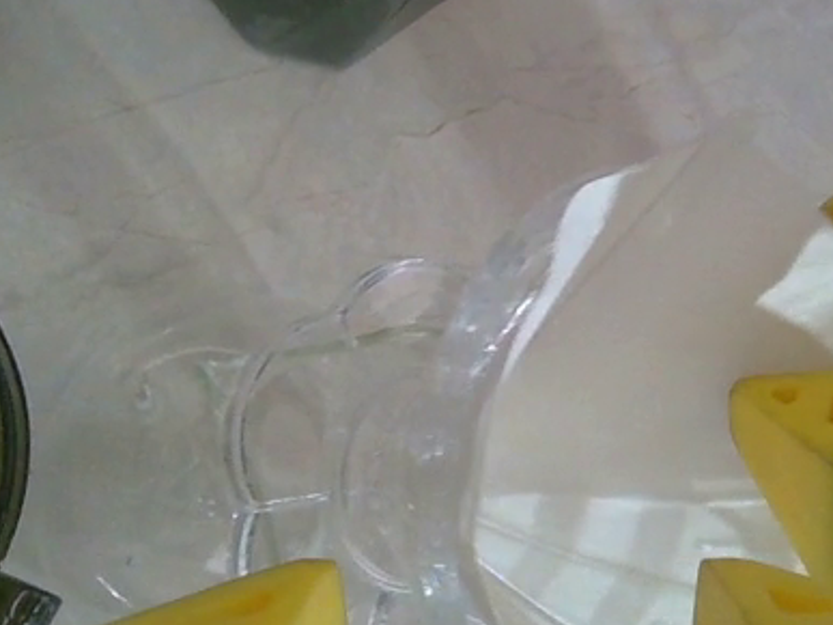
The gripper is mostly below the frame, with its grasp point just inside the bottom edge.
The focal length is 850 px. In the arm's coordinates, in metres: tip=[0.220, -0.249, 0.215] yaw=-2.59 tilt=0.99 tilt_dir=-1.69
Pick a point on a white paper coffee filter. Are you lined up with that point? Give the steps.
White paper coffee filter: at (698, 389)
Spot straight below the gripper: (26, 550)
Gap right in the picture ≈ 0.062 m
Gap up in the picture ≈ 0.031 m
Picture right, in the arm's axes = (cos(yaw), sin(yaw)) = (cos(-2.59), sin(-2.59)) = (-0.852, -0.524)
Picture up, in the arm's axes = (-sin(yaw), cos(yaw)) = (0.524, -0.852)
Move = gap right * picture right + gap up * picture up = 0.062 * (-0.852, -0.524) + 0.031 * (0.524, -0.852) = (-0.037, -0.059) m
New position = tip + move = (0.220, -0.249) + (-0.037, -0.059) = (0.183, -0.308) m
Distance to move = sqrt((-0.037)^2 + (-0.059)^2) = 0.070 m
Lined up (within 0.02 m)? 0.070 >= 0.02, so no
